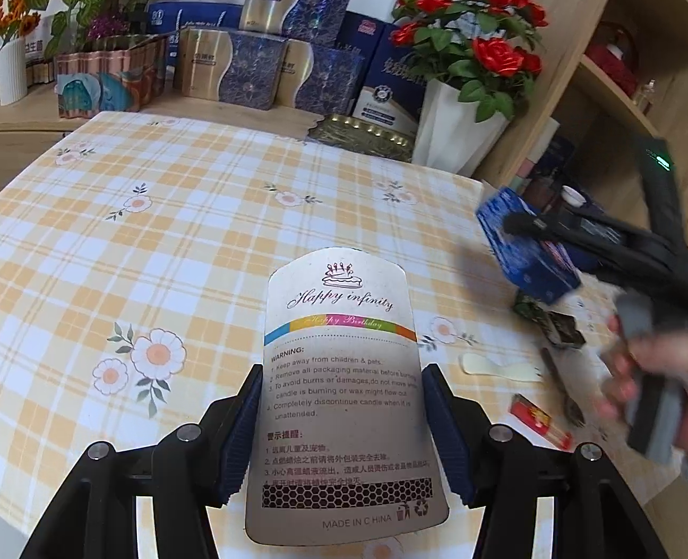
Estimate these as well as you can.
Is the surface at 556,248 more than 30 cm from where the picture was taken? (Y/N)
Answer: N
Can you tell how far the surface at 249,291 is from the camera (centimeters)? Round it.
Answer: Roughly 26 cm.
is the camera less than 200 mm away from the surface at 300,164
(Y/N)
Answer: N
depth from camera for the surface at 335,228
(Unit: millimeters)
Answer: That's 350 mm.
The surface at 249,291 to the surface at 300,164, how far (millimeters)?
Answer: About 239 mm apart.
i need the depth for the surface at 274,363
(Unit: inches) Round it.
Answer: That's 4 in.
